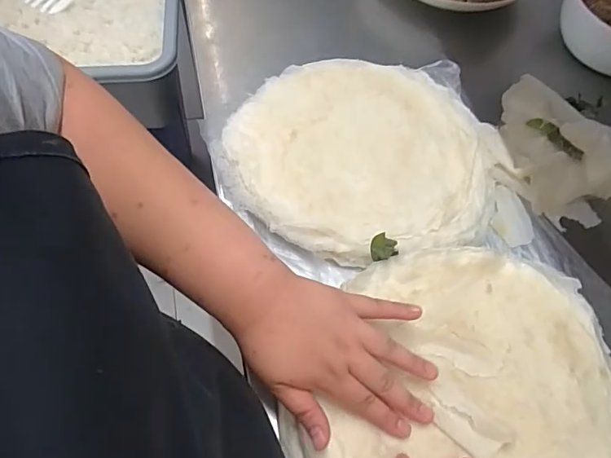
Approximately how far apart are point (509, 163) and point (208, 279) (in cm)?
36.6

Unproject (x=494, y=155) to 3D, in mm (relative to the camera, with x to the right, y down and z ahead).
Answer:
(212, -83, 518)

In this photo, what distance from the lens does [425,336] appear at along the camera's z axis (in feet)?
1.302

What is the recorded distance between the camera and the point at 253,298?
13.15 inches

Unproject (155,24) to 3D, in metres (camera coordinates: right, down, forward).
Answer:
(-0.288, -0.393, 0.886)

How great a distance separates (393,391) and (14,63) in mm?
343

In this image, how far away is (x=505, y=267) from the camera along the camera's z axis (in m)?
0.429

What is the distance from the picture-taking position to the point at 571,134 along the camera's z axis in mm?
534

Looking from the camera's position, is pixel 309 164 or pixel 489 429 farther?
pixel 309 164

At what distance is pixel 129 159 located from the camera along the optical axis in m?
0.339

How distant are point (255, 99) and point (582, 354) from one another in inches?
16.65

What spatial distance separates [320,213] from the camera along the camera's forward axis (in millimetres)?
467

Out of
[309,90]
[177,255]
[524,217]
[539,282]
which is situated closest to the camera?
[177,255]

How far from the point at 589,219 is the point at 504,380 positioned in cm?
22.8

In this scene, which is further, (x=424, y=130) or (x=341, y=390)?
(x=424, y=130)

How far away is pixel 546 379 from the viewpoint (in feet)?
1.284

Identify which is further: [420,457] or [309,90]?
[309,90]

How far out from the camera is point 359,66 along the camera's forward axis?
0.575 metres

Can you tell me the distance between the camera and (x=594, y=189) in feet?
1.669

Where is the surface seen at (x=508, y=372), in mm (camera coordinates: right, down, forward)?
(173, 122, 393)

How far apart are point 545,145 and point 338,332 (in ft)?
1.170

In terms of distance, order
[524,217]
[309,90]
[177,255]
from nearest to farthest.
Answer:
[177,255], [524,217], [309,90]

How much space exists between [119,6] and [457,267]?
86.0cm
